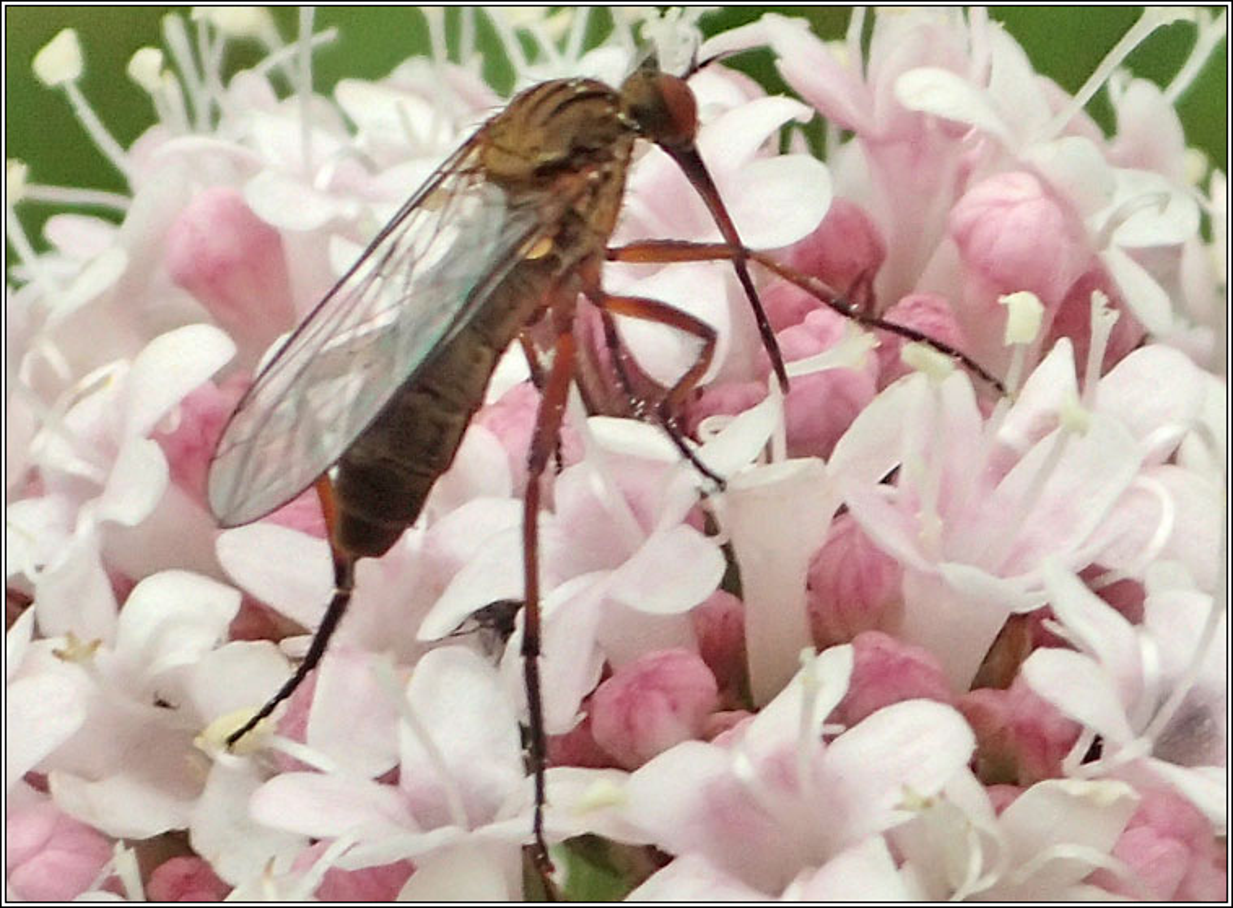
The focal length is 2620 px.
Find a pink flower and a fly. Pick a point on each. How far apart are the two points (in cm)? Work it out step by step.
Pink flower: at (796, 780), depth ≈ 4.0 cm
Fly: at (456, 334), depth ≈ 4.2 cm
Difference in the image plane ≈ 0.9 cm
Depth difference = 4.2 − 4.0 = 0.2 cm
Straight-line distance = √(difference in the image plane² + depth difference²) = √(0.9² + 0.2²) = 0.9 cm
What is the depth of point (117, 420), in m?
0.047
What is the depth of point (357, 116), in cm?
5.4
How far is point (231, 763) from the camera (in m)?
0.042
